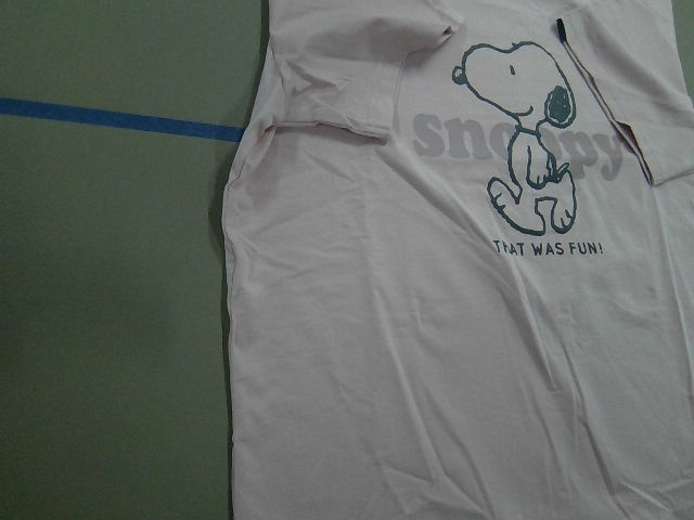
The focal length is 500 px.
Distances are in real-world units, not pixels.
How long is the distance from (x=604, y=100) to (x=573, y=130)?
5.3 centimetres

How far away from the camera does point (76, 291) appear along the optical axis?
280 mm

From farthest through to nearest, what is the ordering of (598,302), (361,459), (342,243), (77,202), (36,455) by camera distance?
(598,302), (342,243), (361,459), (77,202), (36,455)

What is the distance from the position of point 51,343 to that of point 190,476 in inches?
4.11

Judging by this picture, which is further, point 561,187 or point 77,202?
point 561,187

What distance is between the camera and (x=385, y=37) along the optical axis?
1.262 ft

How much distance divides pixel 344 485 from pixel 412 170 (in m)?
0.217

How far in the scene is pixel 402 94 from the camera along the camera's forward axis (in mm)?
381

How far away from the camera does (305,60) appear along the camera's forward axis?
35.5cm

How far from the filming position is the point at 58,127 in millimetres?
293

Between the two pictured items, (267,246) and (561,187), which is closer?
(267,246)

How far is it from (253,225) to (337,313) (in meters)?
0.078

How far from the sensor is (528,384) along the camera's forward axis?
1.203 feet

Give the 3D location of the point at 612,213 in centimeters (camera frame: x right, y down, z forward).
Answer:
(22.5, -4.2, 42.8)

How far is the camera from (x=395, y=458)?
321mm

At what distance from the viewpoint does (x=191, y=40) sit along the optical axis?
0.332 meters

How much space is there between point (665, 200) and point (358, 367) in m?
0.333

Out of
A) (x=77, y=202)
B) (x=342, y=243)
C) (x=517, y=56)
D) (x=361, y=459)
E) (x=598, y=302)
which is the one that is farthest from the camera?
(x=517, y=56)

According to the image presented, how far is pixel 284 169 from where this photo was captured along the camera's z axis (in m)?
0.335

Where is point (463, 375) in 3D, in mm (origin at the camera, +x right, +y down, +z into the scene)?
(80, 78, 350)

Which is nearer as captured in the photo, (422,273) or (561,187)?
(422,273)

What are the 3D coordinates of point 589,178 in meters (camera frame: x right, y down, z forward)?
(0.205, -0.072, 0.428)

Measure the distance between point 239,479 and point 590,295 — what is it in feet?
0.973
